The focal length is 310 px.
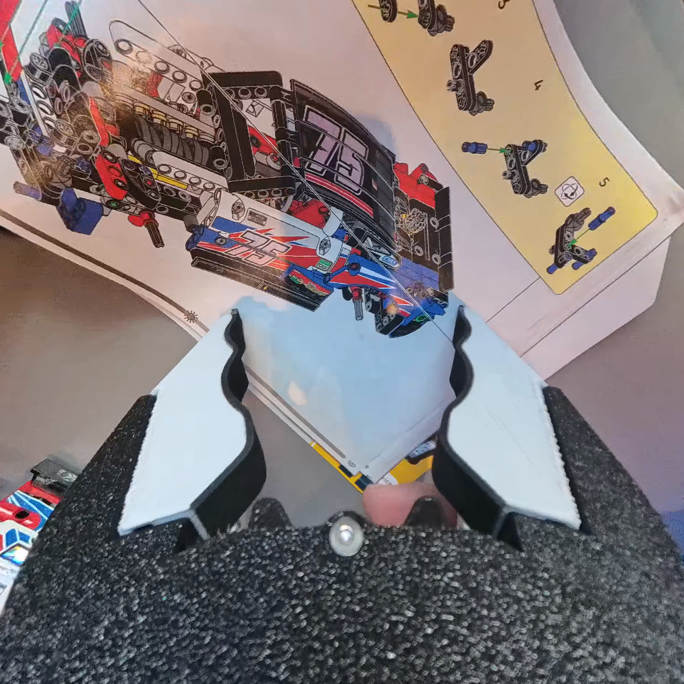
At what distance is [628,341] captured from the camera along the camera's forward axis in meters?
0.148

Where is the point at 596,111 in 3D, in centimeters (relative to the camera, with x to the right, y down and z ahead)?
(10.5, -9.5, 12.4)

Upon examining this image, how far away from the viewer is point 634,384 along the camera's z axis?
0.501ft

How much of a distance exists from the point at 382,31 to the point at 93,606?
0.171 metres

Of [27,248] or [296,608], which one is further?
[27,248]

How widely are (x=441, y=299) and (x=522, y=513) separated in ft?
0.334

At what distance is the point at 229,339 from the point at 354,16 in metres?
0.121

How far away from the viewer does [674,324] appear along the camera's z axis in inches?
5.73

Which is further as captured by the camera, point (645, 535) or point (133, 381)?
point (133, 381)

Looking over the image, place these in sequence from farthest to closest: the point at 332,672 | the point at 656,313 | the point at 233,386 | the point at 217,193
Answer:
the point at 656,313 > the point at 217,193 > the point at 233,386 > the point at 332,672

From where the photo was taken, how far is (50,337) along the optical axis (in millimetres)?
156

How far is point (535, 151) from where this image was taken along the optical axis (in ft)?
0.422

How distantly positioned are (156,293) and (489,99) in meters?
0.162

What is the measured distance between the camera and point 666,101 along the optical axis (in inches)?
4.92

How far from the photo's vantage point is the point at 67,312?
0.152 metres

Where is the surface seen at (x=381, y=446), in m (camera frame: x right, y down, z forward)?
(0.021, 0.055, 0.164)

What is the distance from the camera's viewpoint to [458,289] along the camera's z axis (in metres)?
0.143

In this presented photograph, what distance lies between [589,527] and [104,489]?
0.310ft

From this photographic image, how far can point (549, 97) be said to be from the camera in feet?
0.405

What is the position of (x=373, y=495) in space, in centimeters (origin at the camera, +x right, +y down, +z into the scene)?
(1.8, 8.5, 17.0)

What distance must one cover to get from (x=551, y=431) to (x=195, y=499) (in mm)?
82

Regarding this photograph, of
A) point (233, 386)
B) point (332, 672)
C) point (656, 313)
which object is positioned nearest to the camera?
point (332, 672)

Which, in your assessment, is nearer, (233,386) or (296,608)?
(296,608)
